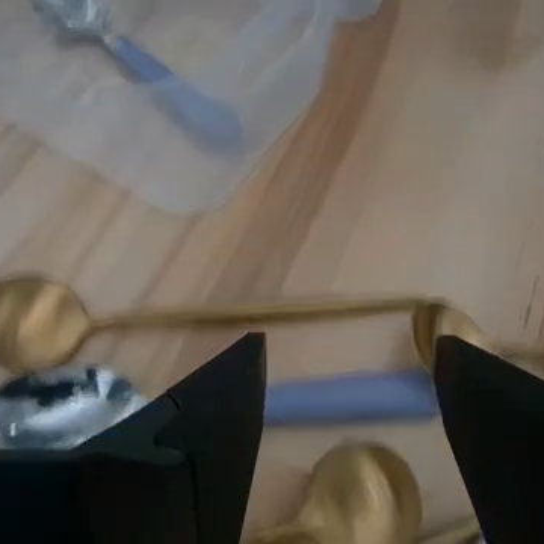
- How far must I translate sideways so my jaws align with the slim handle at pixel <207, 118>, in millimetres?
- Approximately 65 millimetres left.
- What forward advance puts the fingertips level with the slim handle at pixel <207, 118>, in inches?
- The slim handle at pixel <207, 118> is 6.6 inches ahead.
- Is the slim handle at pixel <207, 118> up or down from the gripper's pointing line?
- In the tool frame, pointing straight at the slim handle at pixel <207, 118> requires the gripper to move up.
